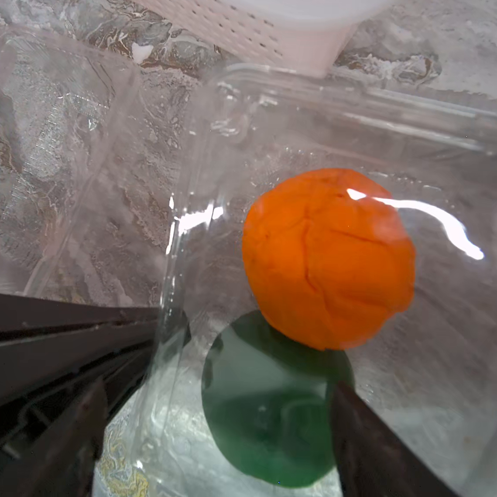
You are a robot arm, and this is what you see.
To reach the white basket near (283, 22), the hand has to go right.
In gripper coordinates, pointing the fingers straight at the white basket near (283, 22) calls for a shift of 2.6 centimetres to the right and 10.5 centimetres up.
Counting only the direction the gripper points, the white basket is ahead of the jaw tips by 7.1 centimetres.
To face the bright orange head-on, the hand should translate 4.1 centimetres to the right and 3.5 centimetres up.
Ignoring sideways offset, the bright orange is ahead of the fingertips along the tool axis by 3.2 centimetres.
